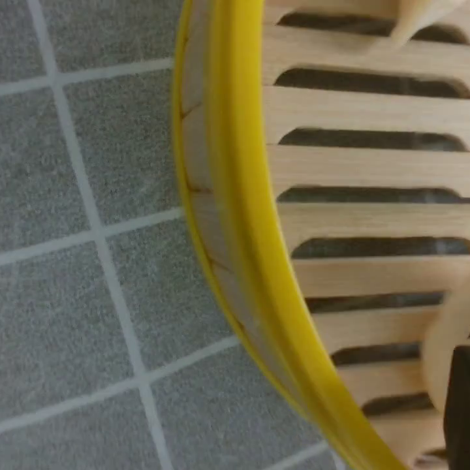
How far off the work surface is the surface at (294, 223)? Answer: 3.0 centimetres
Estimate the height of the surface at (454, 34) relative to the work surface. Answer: 2.9 centimetres
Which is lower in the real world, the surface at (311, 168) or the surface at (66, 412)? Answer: The surface at (66, 412)
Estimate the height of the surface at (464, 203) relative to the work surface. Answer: 3.0 centimetres
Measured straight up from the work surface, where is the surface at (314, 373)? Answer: 6.6 centimetres
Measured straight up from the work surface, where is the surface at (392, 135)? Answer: 2.9 centimetres
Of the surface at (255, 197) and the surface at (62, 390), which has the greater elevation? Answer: The surface at (255, 197)
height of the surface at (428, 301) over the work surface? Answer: 2.7 centimetres
